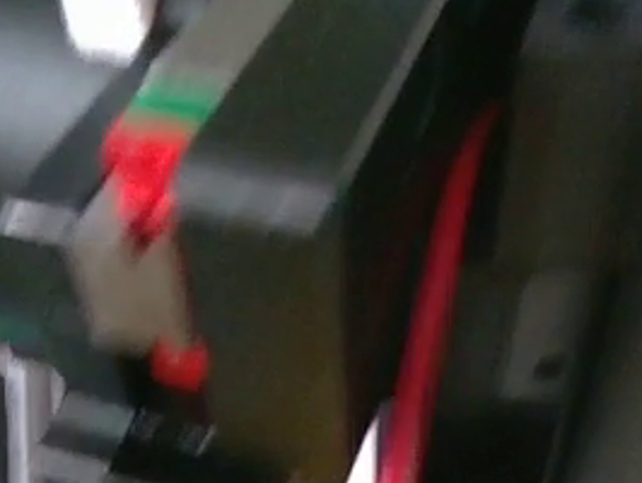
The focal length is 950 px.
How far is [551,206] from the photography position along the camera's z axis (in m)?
0.072

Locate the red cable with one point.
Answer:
[411, 426]

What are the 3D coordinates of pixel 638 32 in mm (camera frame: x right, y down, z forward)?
(21, -14, 66)

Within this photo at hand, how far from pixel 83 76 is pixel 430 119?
0.110 ft

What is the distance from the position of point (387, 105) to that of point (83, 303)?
0.022 metres

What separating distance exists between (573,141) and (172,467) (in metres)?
0.036

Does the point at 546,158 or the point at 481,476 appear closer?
the point at 546,158

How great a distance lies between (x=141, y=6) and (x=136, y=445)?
32mm

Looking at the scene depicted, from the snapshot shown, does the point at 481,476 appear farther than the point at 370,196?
Yes

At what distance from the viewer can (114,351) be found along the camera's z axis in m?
0.062

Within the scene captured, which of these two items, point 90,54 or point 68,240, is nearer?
point 68,240

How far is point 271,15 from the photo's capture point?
2.43 inches

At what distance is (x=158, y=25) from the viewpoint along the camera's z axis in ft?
0.240

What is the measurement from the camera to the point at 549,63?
0.065 m

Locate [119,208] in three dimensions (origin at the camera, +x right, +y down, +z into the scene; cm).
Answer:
(-1.2, -0.2, 5.6)

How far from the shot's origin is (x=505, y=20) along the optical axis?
75 mm

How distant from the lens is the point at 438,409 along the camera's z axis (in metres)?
0.091

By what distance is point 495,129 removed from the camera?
0.243 feet
